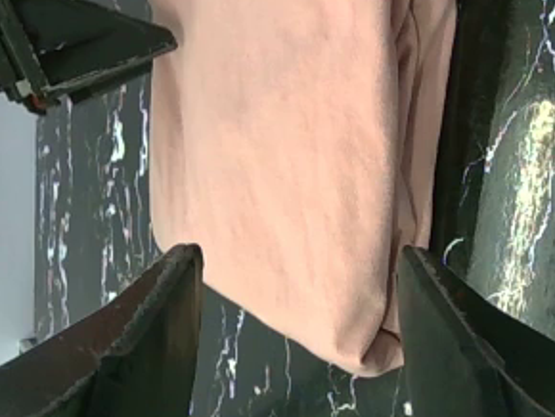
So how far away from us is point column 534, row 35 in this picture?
26.3 cm

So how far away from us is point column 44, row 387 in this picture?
8.3 cm

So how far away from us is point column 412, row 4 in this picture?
28.1 cm

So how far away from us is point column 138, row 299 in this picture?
11.6 cm

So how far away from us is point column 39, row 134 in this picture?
80.6 cm

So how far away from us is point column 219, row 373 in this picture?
49.7 cm

